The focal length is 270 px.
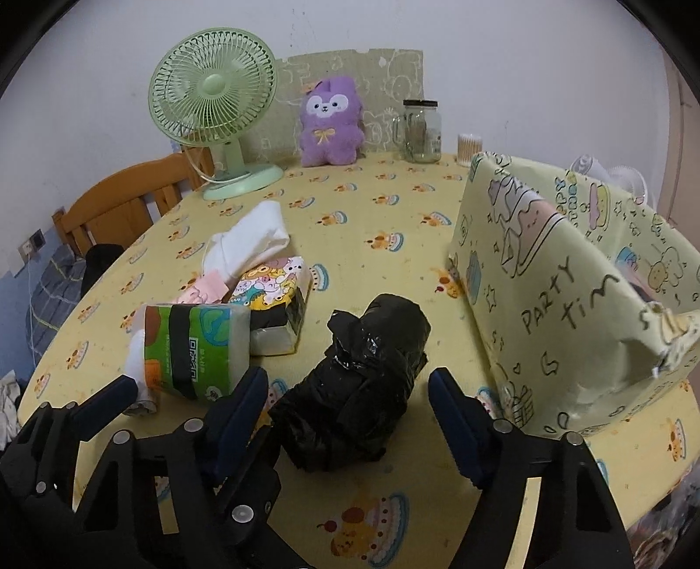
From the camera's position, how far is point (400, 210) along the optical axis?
309mm

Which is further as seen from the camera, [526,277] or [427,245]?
[427,245]

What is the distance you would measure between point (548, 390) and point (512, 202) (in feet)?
0.26

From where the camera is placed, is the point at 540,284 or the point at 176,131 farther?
the point at 176,131

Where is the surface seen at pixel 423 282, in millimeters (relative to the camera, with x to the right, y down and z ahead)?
(59, -15, 205)

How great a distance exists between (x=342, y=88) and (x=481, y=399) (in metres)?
0.61

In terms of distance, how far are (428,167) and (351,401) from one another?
19.61 inches

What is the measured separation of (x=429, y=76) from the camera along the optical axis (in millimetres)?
444

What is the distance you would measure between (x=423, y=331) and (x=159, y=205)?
866mm

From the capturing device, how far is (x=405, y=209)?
309mm

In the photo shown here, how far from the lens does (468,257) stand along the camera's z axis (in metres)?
0.17

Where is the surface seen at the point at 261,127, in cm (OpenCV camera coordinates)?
(-21.5, -43.5, 54.8)

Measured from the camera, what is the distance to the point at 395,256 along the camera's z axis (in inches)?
9.19

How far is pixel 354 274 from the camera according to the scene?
0.22 metres

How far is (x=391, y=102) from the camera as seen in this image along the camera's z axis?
0.50m

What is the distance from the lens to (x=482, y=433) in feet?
0.22

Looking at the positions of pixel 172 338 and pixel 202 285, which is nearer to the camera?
pixel 172 338

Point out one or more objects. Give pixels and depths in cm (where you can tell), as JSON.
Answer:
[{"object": "yellow tablecloth", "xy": [394, 210], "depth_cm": 31.0}, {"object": "white fan", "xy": [621, 180]}]
